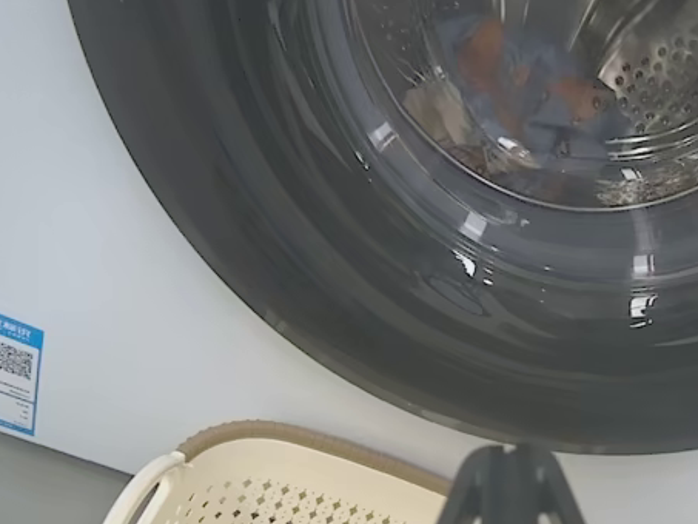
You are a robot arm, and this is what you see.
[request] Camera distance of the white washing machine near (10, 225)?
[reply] 46.1 centimetres.
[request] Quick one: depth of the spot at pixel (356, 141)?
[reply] 38.8 centimetres.
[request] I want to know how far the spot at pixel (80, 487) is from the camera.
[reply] 57.0 centimetres.
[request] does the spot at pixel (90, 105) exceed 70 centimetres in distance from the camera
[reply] No.
